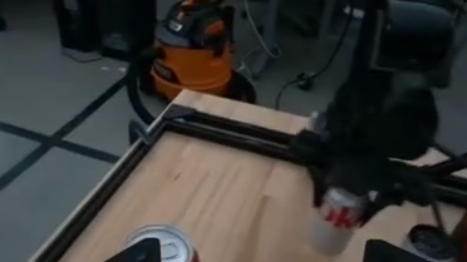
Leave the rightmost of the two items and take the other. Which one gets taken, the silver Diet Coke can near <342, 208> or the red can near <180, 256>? the red can
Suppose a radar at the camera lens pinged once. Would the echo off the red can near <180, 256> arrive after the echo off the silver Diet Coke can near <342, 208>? no
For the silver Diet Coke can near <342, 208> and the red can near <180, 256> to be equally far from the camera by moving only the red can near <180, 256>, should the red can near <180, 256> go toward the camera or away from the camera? away from the camera
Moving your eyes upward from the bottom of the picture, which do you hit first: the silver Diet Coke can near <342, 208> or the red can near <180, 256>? the red can
